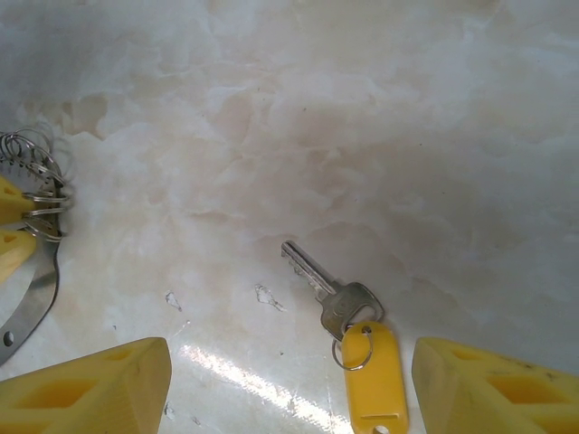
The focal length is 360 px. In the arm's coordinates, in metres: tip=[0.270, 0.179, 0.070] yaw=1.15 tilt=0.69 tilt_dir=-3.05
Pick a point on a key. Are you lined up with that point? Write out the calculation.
Key: pixel (322, 279)
Where the gripper would land if it went straight down: (343, 323)
Error right in the image ≈ -0.009 m
Error up in the image ≈ 0.018 m
Image right, in the arm's axes = (cos(yaw), sin(yaw)) = (cos(1.15), sin(1.15)) = (0.408, 0.913)
Image up, in the arm's axes = (-sin(yaw), cos(yaw)) = (-0.913, 0.408)
Move = error right × image right + error up × image up = -0.009 × (0.408, 0.913) + 0.018 × (-0.913, 0.408) = (-0.020, -0.001) m
Target = tip + move = (0.270, 0.179) + (-0.020, -0.001) = (0.250, 0.178) m
Length of the move = √((-0.020)² + (-0.001)²) = 0.02002 m
Lined up (within 0.02 m)? 0.02002 ≥ 0.02, so no
